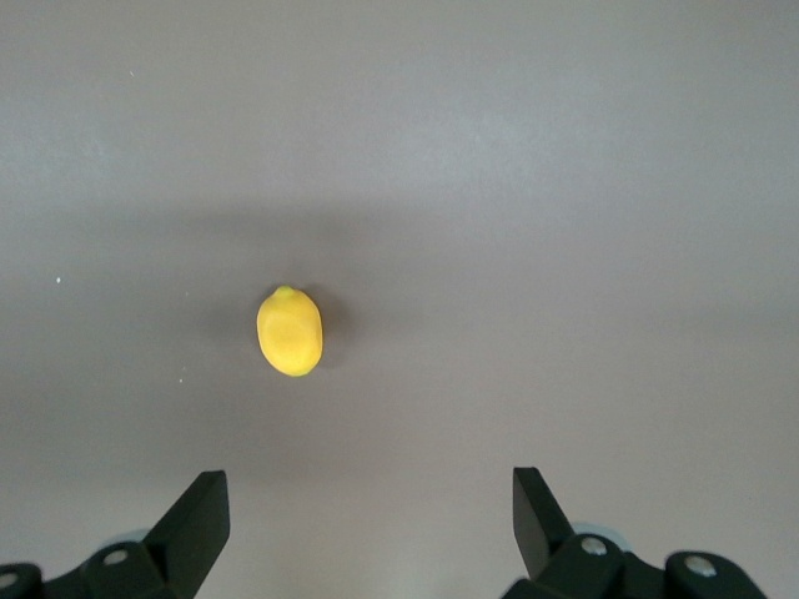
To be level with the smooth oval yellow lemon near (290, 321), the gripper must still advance 29.8 centimeters.
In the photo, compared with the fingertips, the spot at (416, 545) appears lower.
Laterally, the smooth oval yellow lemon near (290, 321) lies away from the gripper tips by 9.3 centimeters to the left.
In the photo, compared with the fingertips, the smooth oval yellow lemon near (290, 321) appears higher.
